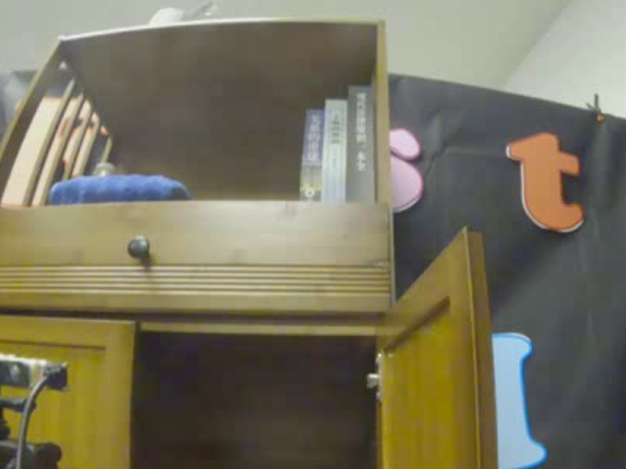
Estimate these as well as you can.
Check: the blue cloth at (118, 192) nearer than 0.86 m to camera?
Yes.
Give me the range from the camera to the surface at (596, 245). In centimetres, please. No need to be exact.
104
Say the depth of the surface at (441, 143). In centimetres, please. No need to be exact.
115
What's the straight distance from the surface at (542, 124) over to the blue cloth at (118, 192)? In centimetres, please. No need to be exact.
106
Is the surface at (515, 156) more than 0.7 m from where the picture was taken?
Yes.
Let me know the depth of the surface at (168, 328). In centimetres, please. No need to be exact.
54
